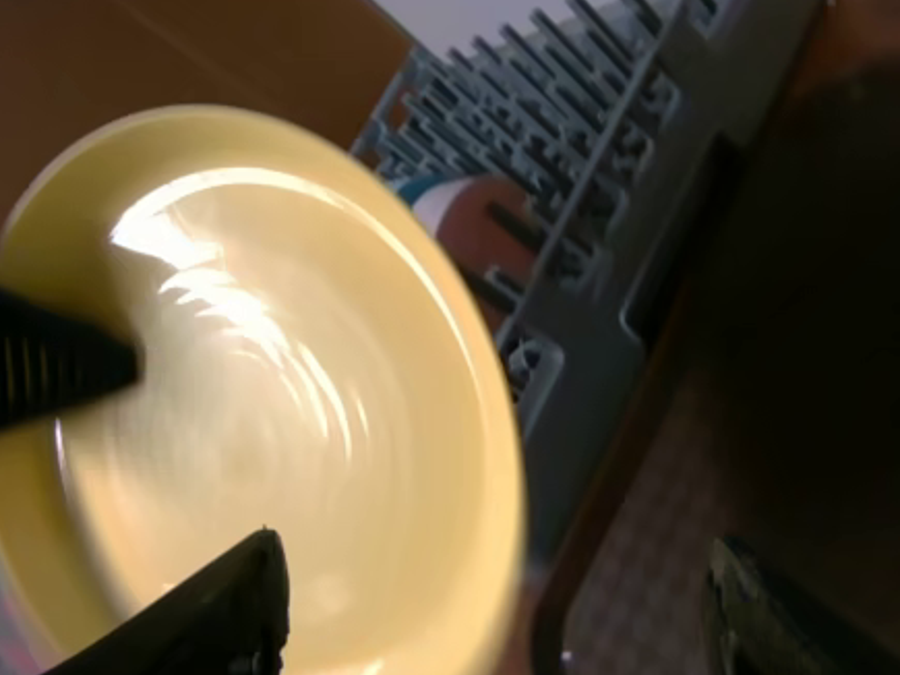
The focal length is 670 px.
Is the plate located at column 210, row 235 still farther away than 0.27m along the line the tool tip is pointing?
no
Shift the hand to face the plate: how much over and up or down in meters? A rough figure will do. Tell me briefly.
0.08m to the left and 0.02m up.
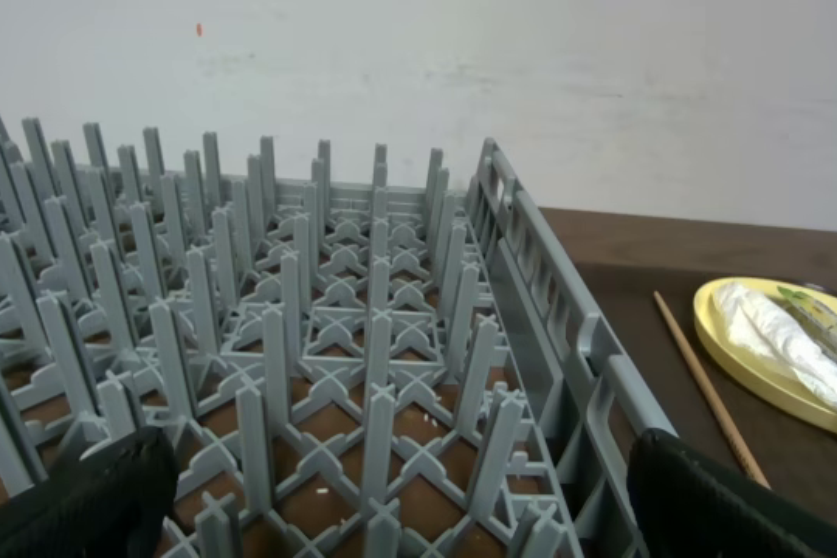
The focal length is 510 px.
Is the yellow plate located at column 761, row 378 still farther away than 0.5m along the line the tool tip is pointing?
no
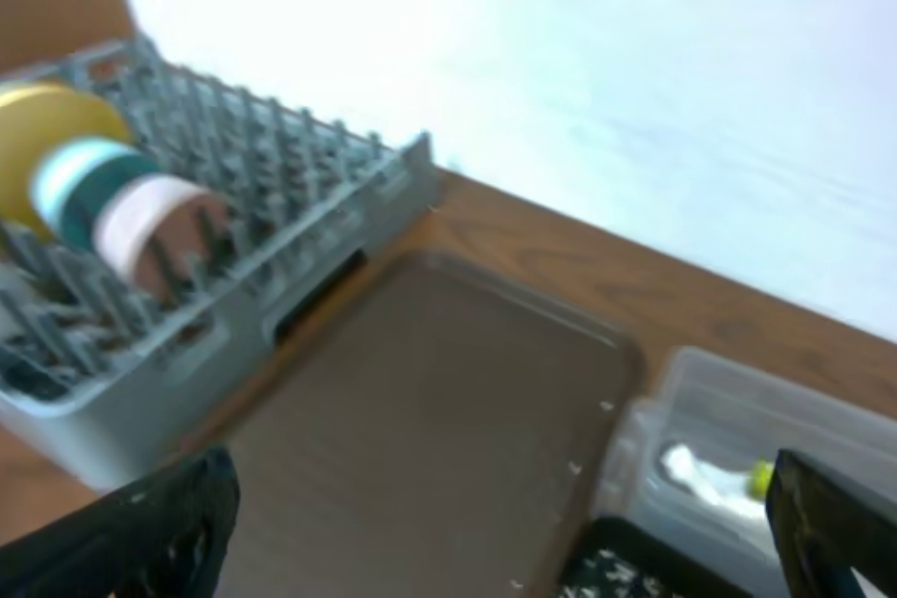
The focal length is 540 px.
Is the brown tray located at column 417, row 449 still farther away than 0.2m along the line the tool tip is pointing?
yes
